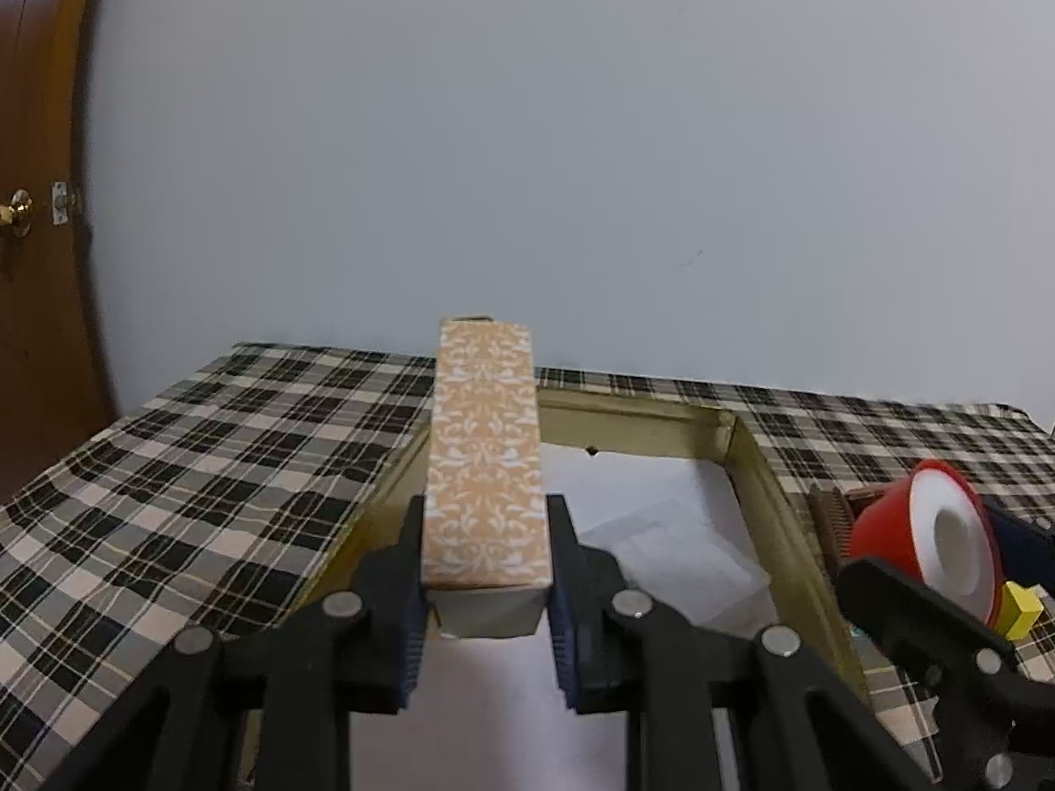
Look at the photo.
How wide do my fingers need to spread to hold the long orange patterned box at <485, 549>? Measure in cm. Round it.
Approximately 2 cm
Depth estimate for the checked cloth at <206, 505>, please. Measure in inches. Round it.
Approximately 10 in
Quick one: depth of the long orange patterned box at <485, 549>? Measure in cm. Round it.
Approximately 9 cm
